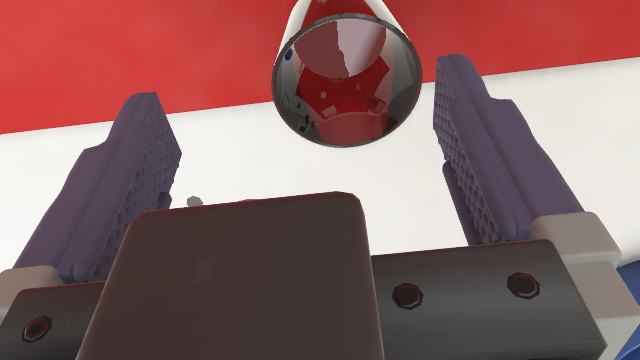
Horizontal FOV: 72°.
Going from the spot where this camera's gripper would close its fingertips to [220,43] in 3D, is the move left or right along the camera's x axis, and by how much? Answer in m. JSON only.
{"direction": "left", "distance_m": 0.038}

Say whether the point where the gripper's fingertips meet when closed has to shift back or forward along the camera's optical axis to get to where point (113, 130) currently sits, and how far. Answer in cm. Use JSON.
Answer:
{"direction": "back", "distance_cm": 2.2}

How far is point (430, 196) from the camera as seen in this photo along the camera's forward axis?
0.916 feet

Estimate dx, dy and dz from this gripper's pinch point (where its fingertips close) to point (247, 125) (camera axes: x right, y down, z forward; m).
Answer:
(-0.032, -0.004, 0.083)

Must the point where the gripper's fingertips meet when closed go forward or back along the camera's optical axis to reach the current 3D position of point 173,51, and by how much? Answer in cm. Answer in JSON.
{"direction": "forward", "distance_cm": 4.7}

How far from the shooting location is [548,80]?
226 millimetres

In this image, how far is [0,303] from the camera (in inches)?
3.46

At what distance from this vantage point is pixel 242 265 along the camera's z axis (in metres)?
0.050

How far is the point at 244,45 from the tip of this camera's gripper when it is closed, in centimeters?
6.4

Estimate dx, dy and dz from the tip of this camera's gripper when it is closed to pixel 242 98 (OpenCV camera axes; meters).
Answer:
(-0.032, -0.015, 0.064)

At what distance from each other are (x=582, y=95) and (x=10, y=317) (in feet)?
0.845

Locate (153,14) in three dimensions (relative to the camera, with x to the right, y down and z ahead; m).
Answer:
(-0.073, -0.072, 0.191)

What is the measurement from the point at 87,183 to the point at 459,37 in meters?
0.166

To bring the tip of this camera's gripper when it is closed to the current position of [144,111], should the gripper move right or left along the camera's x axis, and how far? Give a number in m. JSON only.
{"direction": "left", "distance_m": 0.049}

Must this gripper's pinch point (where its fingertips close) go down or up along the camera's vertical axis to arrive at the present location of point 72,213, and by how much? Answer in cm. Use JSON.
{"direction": "down", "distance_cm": 3.4}

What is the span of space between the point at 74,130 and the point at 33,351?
0.650ft

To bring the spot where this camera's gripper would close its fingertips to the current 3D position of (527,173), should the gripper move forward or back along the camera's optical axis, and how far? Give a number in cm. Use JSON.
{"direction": "back", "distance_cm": 5.8}

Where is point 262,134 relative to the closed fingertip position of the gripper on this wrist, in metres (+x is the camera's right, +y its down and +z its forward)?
(-0.025, 0.000, 0.088)

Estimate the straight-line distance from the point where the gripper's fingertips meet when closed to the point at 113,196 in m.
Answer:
0.070

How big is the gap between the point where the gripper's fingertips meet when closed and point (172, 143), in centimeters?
4.8
